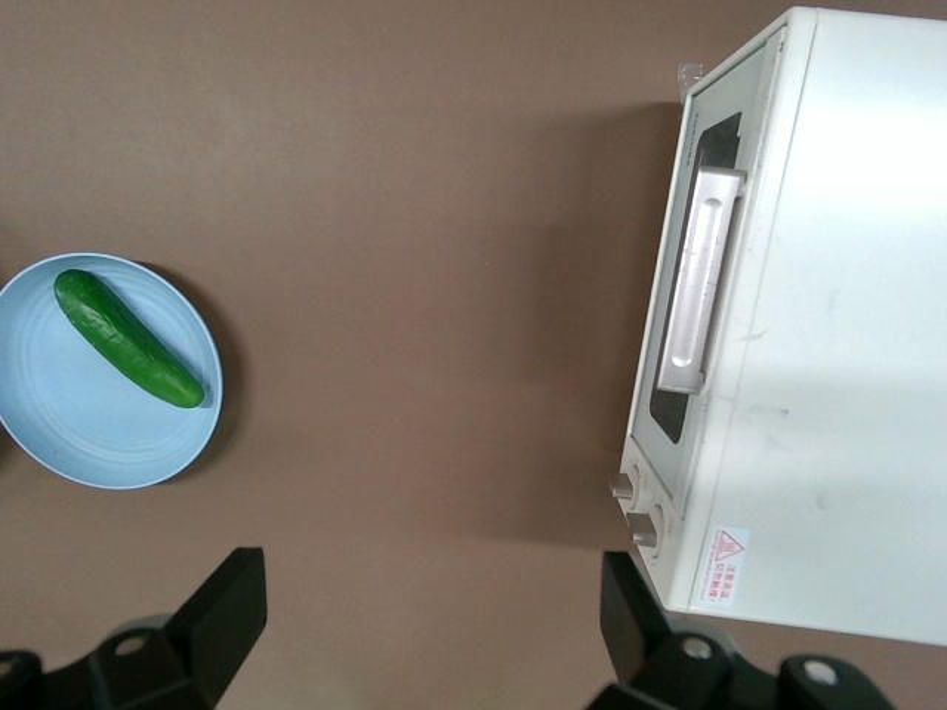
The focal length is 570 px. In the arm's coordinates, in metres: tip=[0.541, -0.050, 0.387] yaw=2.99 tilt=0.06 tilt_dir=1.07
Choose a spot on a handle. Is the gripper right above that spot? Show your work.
Handle: pixel (699, 281)
Going straight down, the gripper lands at: (480, 334)
Gap right in the image ≈ 0.135 m
Gap up in the image ≈ 0.058 m
Image right, in the arm's axes = (cos(yaw), sin(yaw)) = (cos(2.99), sin(2.99)) = (-0.989, 0.151)
Image up, in the arm's axes = (-sin(yaw), cos(yaw)) = (-0.151, -0.989)
Move = gap right × image right + gap up × image up = 0.135 × (-0.989, 0.151) + 0.058 × (-0.151, -0.989) = (-0.142, -0.037) m
Target = tip + move = (0.541, -0.050) + (-0.142, -0.037) = (0.399, -0.087) m
Length of the move = √((-0.142)² + (-0.037)²) = 0.147 m
Lined up (within 0.02 m)? 0.147 ≥ 0.02, so no
